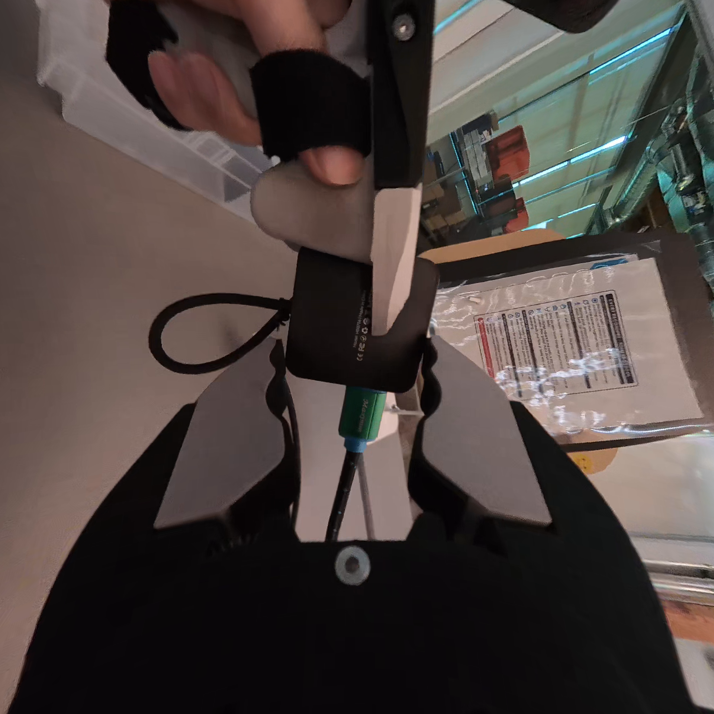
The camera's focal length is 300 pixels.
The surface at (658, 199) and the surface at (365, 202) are 607 centimeters apart.
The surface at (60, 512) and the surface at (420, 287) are 25 centimeters apart.
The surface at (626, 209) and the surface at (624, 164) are 69 centimeters apart.
